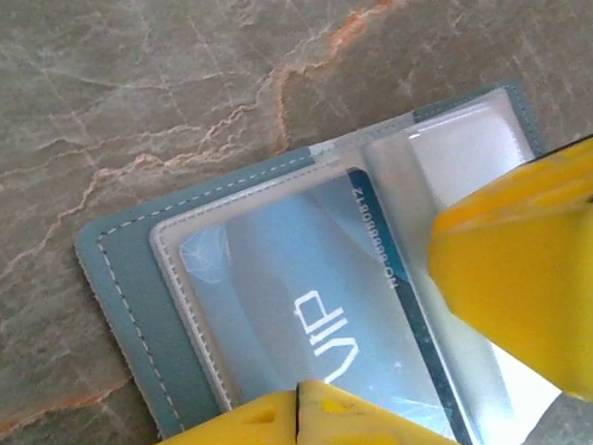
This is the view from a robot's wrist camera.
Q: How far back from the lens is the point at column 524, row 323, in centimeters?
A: 8.4 centimeters
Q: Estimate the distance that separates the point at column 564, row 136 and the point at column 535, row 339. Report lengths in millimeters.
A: 144 millimeters
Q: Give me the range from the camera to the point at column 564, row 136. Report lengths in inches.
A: 7.7 inches
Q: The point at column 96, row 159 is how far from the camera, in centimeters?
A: 9.7 centimeters
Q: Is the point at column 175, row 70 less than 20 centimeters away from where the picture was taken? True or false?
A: True
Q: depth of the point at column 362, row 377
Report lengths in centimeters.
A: 11.2 centimeters
